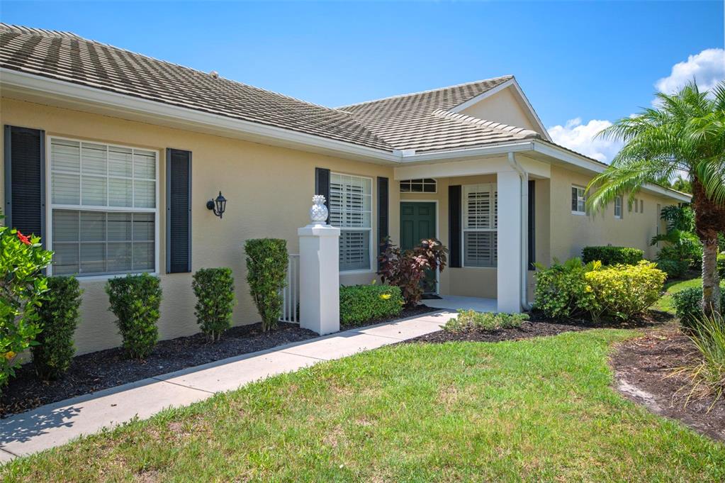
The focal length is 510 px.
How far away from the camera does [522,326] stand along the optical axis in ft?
26.8

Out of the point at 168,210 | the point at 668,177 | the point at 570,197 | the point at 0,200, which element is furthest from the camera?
the point at 570,197

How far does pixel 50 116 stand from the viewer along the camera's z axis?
19.1 feet

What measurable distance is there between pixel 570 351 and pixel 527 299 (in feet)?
13.8

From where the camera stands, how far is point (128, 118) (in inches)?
255

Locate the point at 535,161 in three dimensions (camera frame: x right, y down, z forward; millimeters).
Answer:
(3345, -1549, 9812)

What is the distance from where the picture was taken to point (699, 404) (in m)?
4.44

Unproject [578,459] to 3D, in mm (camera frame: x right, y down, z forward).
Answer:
(1476, 1486, 3465)

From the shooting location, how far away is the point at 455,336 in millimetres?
7402

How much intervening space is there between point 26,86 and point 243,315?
4.29 meters

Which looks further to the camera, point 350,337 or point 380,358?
point 350,337

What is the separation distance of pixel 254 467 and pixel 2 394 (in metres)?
2.75

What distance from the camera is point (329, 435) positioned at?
12.7 feet

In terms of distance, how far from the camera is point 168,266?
696cm

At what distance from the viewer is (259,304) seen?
296 inches

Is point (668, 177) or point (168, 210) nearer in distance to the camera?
point (168, 210)

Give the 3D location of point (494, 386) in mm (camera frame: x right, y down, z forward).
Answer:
(1280, 1411, 4926)

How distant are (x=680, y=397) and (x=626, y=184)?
468 centimetres

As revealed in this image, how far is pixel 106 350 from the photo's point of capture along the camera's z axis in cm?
634

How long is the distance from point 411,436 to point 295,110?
8188mm

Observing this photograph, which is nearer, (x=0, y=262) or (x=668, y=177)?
(x=0, y=262)

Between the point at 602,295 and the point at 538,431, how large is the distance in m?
5.51

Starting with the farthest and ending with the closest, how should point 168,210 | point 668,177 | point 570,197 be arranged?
point 570,197
point 668,177
point 168,210
